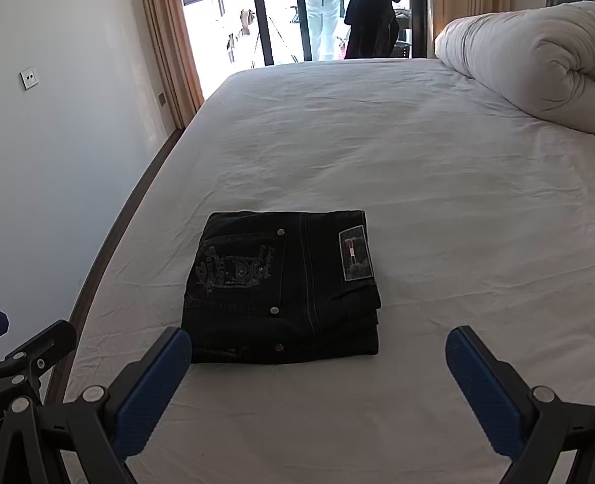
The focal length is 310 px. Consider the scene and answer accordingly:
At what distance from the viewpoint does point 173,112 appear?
2.718 meters

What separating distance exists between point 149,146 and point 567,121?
2.752 metres

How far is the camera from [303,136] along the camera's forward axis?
0.778 meters

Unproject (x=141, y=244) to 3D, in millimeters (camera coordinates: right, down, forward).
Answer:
(-293, 6, 531)

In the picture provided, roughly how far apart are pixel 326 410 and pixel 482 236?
353 mm

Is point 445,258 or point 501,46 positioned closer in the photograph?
point 445,258

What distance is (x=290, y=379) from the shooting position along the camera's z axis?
317mm

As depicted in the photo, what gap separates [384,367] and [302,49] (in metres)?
3.009

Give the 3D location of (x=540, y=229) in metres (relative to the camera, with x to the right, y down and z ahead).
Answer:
(0.421, -0.019, 0.418)

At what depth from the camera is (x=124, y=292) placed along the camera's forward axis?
44.2 cm

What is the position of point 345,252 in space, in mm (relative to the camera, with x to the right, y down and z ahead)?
(59, 13, 383)

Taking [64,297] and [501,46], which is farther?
[64,297]

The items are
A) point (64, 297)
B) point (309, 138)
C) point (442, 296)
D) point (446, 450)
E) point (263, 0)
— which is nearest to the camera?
point (446, 450)

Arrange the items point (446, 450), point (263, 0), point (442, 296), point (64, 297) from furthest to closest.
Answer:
point (263, 0), point (64, 297), point (442, 296), point (446, 450)

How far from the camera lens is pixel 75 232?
4.703 ft

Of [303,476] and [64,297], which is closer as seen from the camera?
[303,476]

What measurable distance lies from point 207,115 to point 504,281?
104.7 centimetres

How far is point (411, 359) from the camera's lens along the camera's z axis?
0.311 m

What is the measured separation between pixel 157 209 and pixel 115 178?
1.623 m

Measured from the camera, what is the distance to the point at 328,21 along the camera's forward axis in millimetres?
2390

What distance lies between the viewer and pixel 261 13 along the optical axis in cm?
231.6

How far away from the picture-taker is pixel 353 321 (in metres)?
0.322

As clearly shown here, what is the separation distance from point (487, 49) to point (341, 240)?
1.132 meters
